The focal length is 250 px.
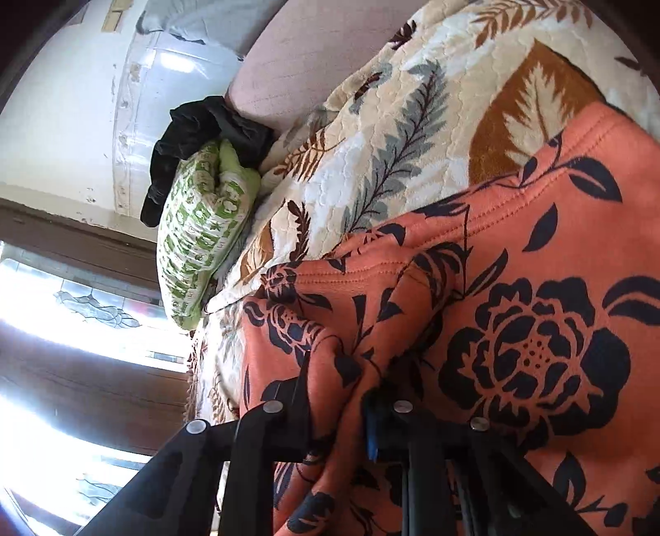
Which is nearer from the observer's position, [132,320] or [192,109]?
[192,109]

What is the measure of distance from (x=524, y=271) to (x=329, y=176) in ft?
0.734

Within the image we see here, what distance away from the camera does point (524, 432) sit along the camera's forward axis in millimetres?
67

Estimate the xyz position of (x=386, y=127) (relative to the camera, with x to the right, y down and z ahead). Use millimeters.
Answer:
(49, -155, 201)

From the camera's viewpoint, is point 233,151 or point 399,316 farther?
point 233,151

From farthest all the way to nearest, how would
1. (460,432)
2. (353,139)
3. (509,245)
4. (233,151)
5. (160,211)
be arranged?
(160,211) → (233,151) → (353,139) → (509,245) → (460,432)

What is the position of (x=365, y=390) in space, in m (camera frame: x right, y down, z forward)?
(0.012, 0.038, 0.091)

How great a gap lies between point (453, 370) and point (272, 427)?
77mm

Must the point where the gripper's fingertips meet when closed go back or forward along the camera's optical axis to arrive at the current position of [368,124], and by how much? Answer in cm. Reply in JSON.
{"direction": "forward", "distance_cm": 10.2}

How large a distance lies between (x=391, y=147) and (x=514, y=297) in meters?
0.175

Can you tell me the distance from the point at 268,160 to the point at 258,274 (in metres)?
0.228

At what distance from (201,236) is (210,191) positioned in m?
0.089

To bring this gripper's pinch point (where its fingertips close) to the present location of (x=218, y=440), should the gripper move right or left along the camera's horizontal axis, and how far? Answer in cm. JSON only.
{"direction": "left", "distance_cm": 3.9}

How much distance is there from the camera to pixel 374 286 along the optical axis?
11.7 centimetres

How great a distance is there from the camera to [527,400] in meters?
0.070

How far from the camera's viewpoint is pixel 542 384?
67 millimetres

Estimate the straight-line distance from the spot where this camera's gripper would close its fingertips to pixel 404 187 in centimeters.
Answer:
13.7

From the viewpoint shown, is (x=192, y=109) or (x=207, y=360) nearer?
(x=192, y=109)

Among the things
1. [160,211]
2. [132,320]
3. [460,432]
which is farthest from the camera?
[132,320]

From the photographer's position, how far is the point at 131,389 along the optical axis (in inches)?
29.88

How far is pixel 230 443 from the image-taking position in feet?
0.217

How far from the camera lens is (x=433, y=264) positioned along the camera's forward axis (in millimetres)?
108

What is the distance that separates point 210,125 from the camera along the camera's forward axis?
40.4 centimetres

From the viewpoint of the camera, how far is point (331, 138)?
0.973ft

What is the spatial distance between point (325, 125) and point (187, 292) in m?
0.476

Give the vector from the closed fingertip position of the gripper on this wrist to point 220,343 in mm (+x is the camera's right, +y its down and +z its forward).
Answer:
(-231, 71, 340)

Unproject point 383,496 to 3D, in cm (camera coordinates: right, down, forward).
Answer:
(2.2, 9.5, 8.7)
